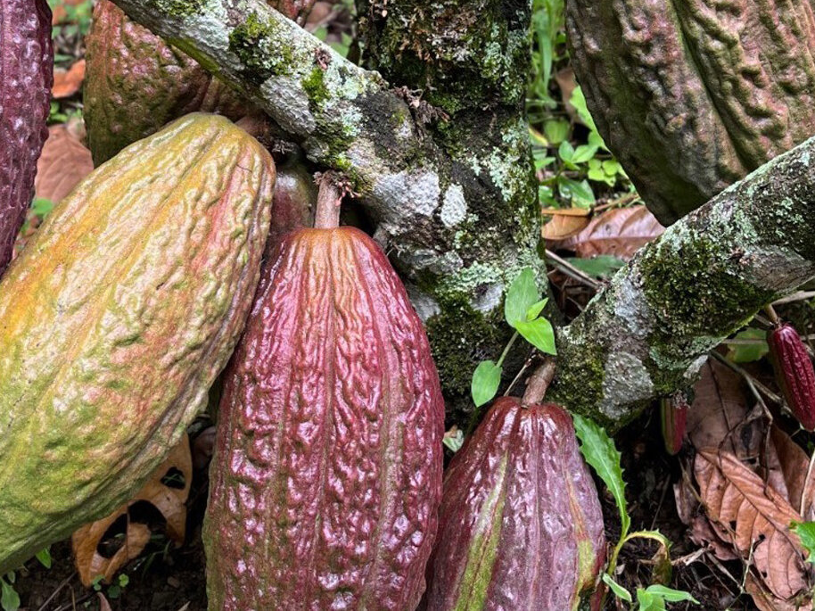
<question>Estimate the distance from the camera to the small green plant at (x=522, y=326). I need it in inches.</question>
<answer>23</answer>
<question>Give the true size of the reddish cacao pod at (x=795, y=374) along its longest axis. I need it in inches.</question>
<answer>2</answer>
